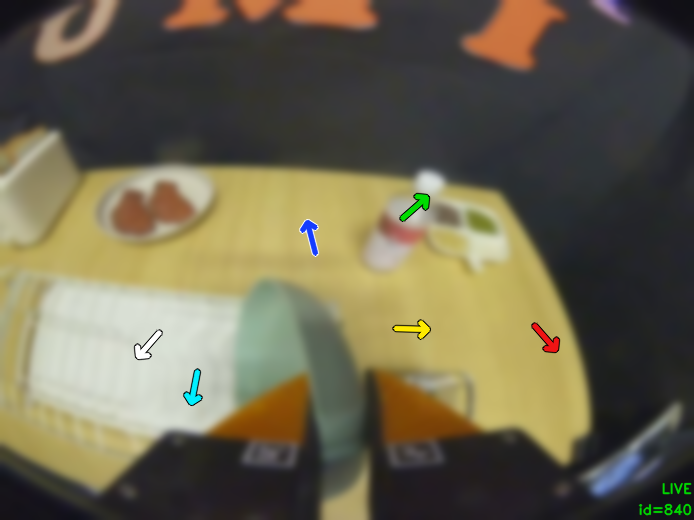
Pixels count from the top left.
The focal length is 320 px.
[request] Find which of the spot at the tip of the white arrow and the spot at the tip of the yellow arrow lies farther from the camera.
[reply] the spot at the tip of the yellow arrow
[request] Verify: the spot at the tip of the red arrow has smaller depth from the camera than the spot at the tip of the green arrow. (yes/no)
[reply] no
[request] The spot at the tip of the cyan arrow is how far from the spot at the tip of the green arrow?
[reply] approximately 351 millimeters
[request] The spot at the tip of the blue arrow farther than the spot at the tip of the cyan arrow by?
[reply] approximately 187 millimeters
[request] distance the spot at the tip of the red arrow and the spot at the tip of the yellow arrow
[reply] approximately 232 millimeters
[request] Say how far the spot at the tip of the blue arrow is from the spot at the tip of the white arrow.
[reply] approximately 314 millimeters
